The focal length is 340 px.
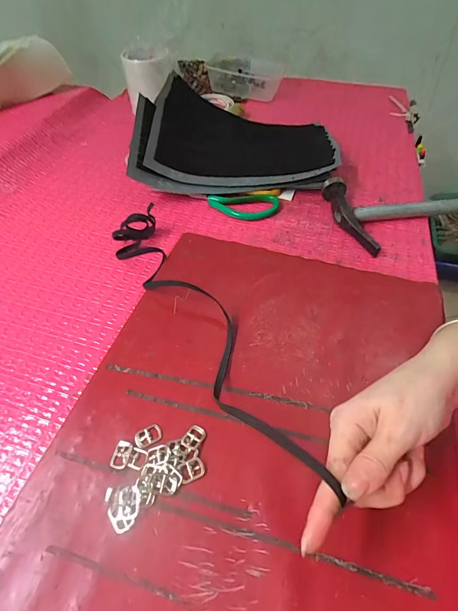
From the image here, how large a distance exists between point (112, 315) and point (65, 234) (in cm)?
17.0

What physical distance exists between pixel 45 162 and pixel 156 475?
55.2 cm

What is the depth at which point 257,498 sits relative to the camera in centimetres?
24.6

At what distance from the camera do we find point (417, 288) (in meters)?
0.372

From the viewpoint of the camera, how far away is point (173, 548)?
228mm

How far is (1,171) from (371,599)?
67.4 cm

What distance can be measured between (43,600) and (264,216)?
436 mm

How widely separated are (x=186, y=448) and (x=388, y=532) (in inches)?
5.99

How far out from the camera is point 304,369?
0.311 metres

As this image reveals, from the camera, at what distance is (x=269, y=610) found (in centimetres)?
20.9

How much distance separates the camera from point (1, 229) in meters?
0.476

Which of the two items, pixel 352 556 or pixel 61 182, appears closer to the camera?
pixel 352 556

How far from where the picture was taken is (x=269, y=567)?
0.728 ft

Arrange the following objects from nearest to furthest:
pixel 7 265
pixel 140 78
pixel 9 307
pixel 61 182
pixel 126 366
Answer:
pixel 126 366 → pixel 9 307 → pixel 7 265 → pixel 61 182 → pixel 140 78

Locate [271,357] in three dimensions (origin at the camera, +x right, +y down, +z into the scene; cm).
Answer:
(4.0, 4.9, 32.1)

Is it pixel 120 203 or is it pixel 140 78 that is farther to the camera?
pixel 140 78

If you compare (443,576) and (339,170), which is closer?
(443,576)

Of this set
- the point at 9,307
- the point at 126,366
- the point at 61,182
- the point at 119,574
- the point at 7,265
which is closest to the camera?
the point at 119,574

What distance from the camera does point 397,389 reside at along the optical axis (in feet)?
0.697

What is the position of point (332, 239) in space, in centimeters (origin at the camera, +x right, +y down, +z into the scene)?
(13.7, -8.7, 45.0)

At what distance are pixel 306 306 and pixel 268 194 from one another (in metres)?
0.219

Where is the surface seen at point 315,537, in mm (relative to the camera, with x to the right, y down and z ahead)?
(46, 124, 181)

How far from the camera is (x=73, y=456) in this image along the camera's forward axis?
0.264m
